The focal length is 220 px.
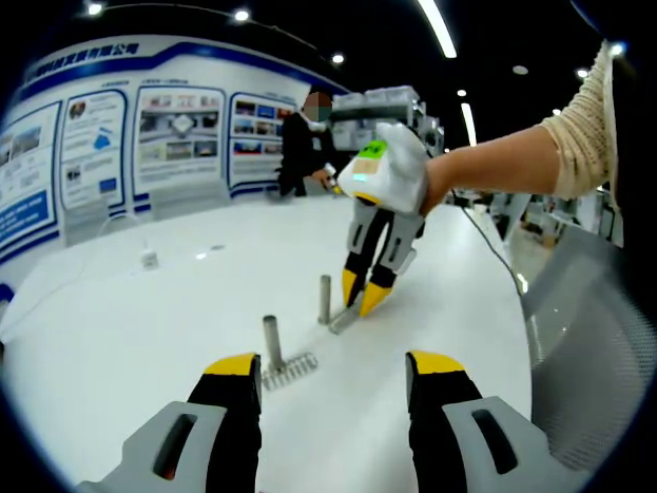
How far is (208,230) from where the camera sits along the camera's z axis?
61.4 cm

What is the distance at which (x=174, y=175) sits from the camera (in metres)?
1.622

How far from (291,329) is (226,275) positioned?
18.1 centimetres

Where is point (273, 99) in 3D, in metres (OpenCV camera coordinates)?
(-0.650, -1.742, 2.188)

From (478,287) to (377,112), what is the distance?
8.699 feet

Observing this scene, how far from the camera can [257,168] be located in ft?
7.615

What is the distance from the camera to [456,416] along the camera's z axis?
0.045m

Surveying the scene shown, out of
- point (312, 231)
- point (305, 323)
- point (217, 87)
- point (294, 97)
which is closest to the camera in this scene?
point (305, 323)

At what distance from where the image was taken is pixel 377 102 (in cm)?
214.3

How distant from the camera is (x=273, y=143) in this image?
93.99 inches

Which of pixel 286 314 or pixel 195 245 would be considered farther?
pixel 195 245

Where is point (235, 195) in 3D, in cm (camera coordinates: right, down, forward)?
(-98.9, -54.3, 220.3)

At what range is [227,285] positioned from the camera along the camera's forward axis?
1.041 feet

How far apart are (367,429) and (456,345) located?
14.1 cm

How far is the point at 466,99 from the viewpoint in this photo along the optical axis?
3050mm

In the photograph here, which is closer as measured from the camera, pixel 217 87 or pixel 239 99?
pixel 217 87

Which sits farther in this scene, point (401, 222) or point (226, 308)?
point (226, 308)

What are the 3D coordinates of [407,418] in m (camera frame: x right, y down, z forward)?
(0.061, 0.133, 0.127)

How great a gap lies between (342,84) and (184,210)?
3.323 metres

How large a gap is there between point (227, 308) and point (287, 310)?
80mm

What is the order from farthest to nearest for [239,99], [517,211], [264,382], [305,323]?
[239,99]
[517,211]
[305,323]
[264,382]

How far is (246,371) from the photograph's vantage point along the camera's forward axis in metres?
0.083

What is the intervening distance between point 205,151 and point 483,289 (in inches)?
90.95
